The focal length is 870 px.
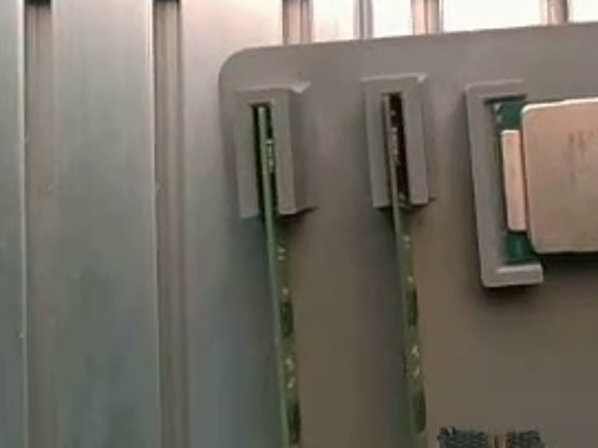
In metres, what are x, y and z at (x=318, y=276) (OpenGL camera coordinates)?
(0.007, -0.015, -0.264)

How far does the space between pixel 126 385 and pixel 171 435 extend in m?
0.020

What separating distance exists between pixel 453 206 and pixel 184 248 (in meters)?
0.083

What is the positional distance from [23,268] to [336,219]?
98 millimetres

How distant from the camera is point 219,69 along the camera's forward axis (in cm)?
27.2

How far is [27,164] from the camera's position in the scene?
0.285 metres

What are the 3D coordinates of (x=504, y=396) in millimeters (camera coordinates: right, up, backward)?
(60, -51, -257)

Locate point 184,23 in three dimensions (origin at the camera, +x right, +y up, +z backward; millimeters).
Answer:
(-35, 62, -274)

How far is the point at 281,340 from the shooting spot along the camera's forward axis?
247 mm

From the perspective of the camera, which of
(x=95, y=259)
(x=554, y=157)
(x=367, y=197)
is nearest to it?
(x=554, y=157)

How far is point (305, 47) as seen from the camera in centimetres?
26.2

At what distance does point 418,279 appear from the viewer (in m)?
0.259

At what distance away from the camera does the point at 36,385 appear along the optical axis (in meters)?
0.288

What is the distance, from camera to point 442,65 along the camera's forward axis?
0.837 ft

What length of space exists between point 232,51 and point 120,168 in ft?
0.163

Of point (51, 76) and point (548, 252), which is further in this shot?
point (51, 76)

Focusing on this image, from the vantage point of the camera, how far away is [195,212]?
27.6cm

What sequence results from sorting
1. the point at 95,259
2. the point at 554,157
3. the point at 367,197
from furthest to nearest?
the point at 95,259, the point at 367,197, the point at 554,157

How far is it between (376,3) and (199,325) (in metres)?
0.112

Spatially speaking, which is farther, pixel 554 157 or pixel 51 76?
pixel 51 76

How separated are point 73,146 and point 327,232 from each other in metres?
0.084

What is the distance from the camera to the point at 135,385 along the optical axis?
28.3 cm

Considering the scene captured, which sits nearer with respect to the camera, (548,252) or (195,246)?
(548,252)
